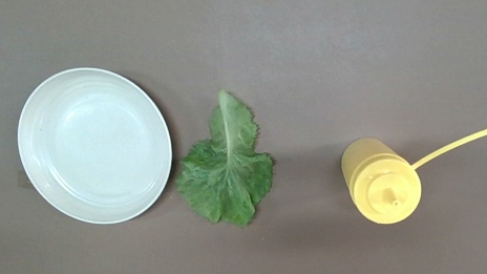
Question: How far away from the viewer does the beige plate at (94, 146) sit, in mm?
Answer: 529 mm

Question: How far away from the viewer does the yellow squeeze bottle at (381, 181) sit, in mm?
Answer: 359 mm

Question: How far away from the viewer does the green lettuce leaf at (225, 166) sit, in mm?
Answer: 516 mm

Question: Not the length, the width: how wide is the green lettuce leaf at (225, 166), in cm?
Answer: 11.2 cm

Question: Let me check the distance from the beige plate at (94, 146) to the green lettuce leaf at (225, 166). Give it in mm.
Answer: 176 mm

